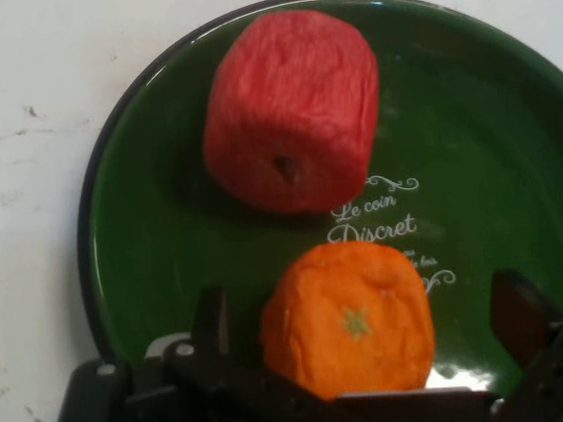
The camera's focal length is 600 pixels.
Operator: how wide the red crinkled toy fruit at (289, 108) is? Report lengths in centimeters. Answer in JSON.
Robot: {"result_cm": 6.3}
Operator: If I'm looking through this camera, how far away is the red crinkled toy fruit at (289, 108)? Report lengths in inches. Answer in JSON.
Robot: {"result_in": 8.1}
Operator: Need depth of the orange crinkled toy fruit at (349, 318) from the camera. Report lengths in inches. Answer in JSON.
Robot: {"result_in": 7.4}
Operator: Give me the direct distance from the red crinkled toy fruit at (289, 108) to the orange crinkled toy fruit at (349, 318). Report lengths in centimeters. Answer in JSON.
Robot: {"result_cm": 7.3}
